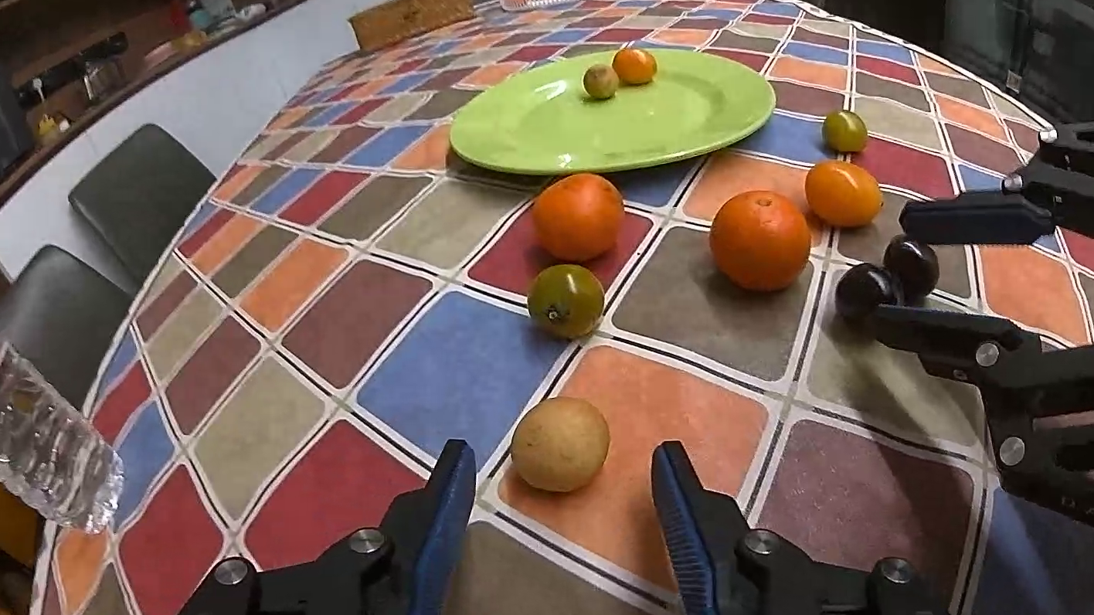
Looking at the image, the tan fruit located at (x=560, y=442) is positioned relative to the green plate located at (x=538, y=125) in this vertical direction: down.
In this shot, the vertical image direction of the wicker box located at (x=436, y=6) with respect to the green plate located at (x=538, y=125) is up.
With the green plate located at (x=538, y=125) as reference, camera depth of the tan fruit located at (x=560, y=442): closer.
The depth of the tan fruit located at (x=560, y=442) relative to the wicker box located at (x=436, y=6), from the camera's perspective: closer.
